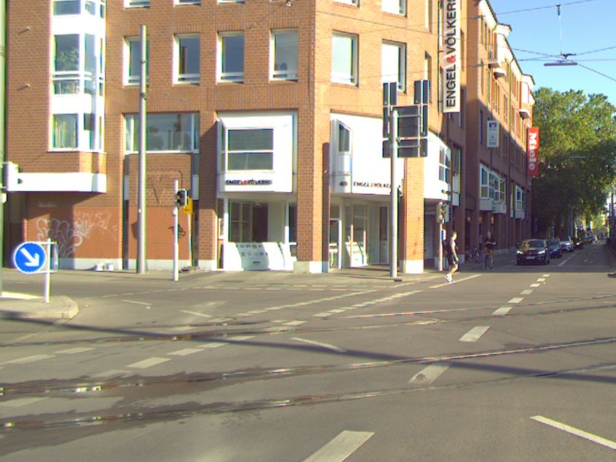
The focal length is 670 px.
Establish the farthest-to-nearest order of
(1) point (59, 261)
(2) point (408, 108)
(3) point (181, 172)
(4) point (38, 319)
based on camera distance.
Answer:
(1) point (59, 261) > (3) point (181, 172) > (2) point (408, 108) > (4) point (38, 319)

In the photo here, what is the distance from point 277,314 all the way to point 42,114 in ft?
71.2

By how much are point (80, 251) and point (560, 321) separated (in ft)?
81.1

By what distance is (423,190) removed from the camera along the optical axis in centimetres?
3074

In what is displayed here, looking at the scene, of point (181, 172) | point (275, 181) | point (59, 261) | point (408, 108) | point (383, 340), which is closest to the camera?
point (383, 340)

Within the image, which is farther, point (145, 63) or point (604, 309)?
point (145, 63)

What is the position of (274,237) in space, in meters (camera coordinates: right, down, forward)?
(-1.49, 0.28, 33.01)

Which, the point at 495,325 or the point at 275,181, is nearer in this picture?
the point at 495,325

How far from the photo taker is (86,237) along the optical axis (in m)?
31.4

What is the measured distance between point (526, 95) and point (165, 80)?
53.3 meters

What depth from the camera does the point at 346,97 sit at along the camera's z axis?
28411 millimetres

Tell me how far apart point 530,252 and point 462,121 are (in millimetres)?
10318

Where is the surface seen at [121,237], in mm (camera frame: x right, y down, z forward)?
(-7945, 273, 31090)

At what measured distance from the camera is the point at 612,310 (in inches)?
494

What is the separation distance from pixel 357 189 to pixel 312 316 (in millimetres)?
16944

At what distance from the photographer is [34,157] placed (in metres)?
31.1

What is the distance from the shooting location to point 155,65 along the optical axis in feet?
99.1

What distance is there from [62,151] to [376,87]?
13545mm

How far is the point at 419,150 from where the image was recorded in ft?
85.1

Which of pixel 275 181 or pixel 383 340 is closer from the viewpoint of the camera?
pixel 383 340

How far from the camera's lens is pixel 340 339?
9.41 m

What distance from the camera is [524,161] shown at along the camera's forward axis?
69.8 meters

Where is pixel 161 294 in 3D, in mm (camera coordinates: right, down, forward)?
(-3488, 1490, 17239)
